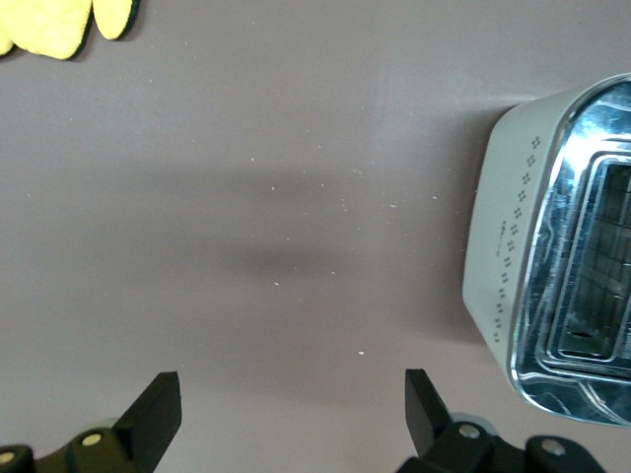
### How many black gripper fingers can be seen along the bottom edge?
There are two black gripper fingers.

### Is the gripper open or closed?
It is open.

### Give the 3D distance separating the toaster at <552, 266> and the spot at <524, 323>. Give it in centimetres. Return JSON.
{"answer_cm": 4.7}

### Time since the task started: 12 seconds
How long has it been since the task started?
12 seconds

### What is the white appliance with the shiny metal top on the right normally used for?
Toasting bread

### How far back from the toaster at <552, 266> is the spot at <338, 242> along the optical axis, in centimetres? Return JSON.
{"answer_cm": 20.3}

